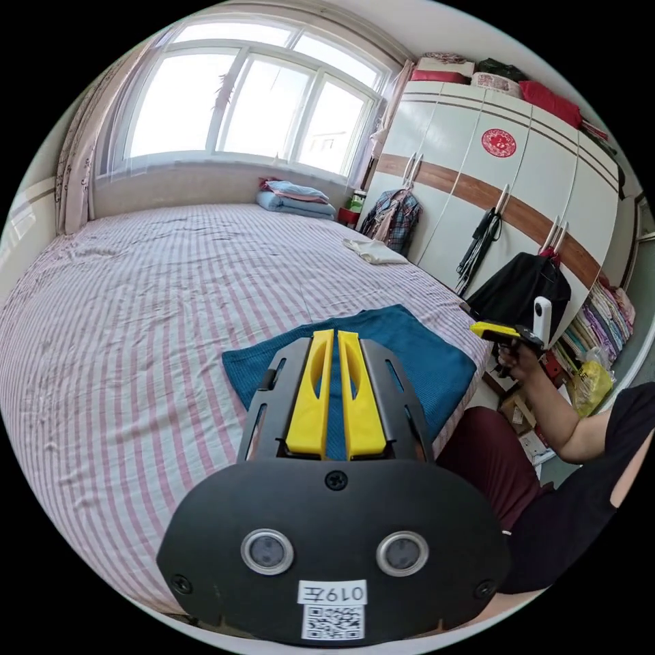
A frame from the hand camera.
Operator: What's the depth of point (347, 181) in this frame? Roughly is fine. Tell me briefly.
Robot: It's 9 ft away.
Operator: Compute the depth of point (326, 253) in camera coordinates. Roughly is fine. Tell me briefly.
Robot: Around 4 ft.
Operator: Between point (263, 187) and point (394, 303), how far is it? Roughly is fine. Tell me briefly.
Robot: About 8 ft.
Operator: Please report the distance between the lens and point (250, 297). Roughly is fine. Tell me briefly.
Robot: Estimated at 2 ft.
Operator: Please tell me the depth of point (263, 187) as seen from the camera. Roughly is fine. Tell me briefly.
Robot: Around 7 ft.
Operator: If you measured from the camera, how much farther would point (452, 250) be than point (469, 381)? Roughly is fine. Tell me briefly.
Robot: My estimate is 5 ft.
Operator: Point (394, 303) — depth? Roughly is fine. Tell me briefly.
Robot: Roughly 3 ft from the viewpoint.
Operator: Using depth, how far is point (326, 253) from point (452, 250)? Roughly is fine. Tell me briefly.
Robot: 6 ft or so.
